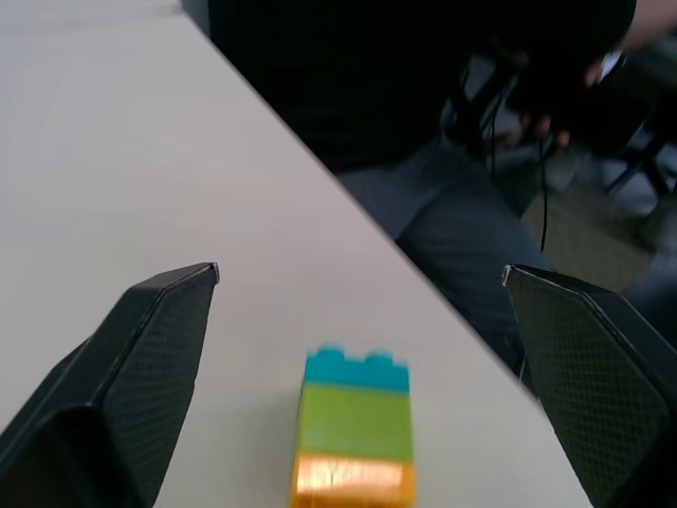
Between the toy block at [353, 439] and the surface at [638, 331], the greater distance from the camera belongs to the toy block at [353, 439].
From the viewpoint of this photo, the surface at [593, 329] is 70 millimetres away.
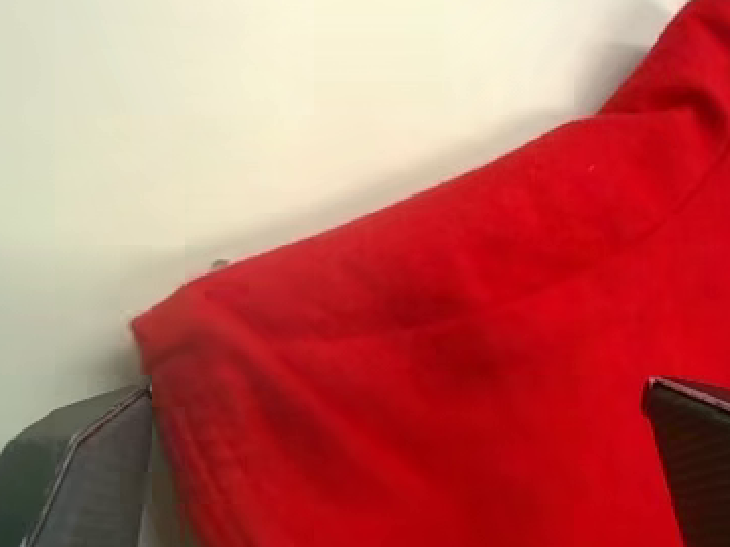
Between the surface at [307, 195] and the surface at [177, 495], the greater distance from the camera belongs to the surface at [307, 195].
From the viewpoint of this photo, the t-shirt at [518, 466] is 112 millimetres away.
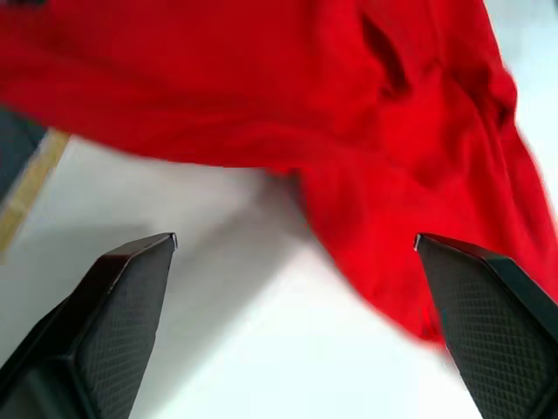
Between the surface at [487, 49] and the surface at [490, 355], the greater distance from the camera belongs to the surface at [487, 49].
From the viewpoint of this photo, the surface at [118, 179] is 105 millimetres away.
